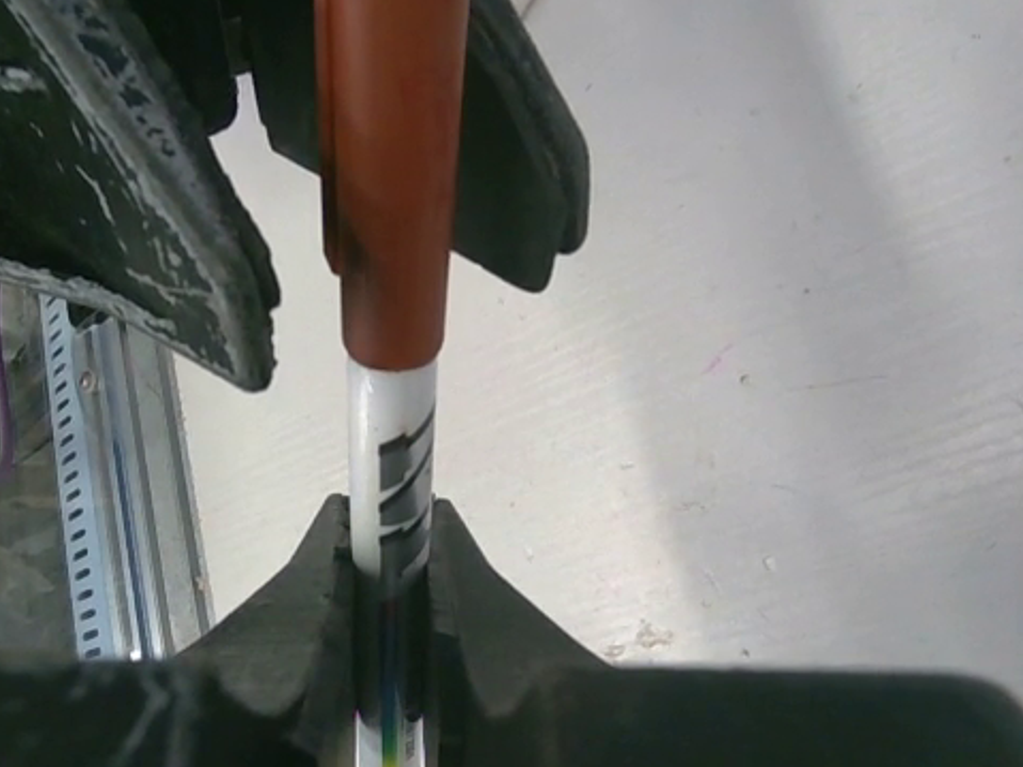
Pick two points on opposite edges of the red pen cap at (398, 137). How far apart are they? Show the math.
Real size ≈ 1.2 cm
Edges: (321, 137), (458, 137)
Size in the image = 458 − 321 = 137 px
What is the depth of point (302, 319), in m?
0.355
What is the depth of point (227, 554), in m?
0.376
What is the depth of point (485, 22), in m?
0.086
